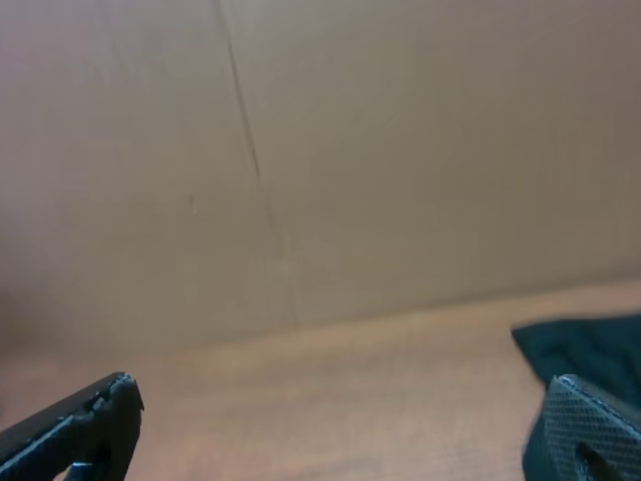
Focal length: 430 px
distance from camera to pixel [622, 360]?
42.8 centimeters
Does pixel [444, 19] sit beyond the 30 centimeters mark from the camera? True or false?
True
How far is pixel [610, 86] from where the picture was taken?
50.5 centimeters
